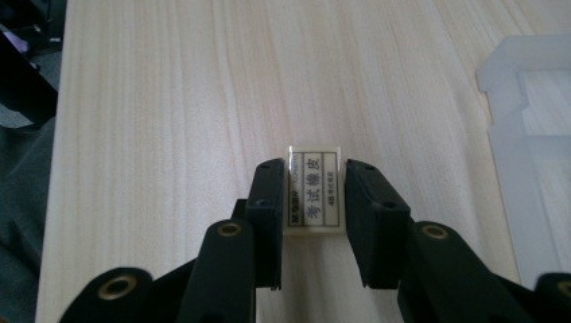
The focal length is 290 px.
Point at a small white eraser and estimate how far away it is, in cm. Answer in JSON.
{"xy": [314, 191], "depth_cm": 9.1}
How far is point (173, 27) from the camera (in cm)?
14.9
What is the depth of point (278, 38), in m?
0.143
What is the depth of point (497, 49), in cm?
11.5
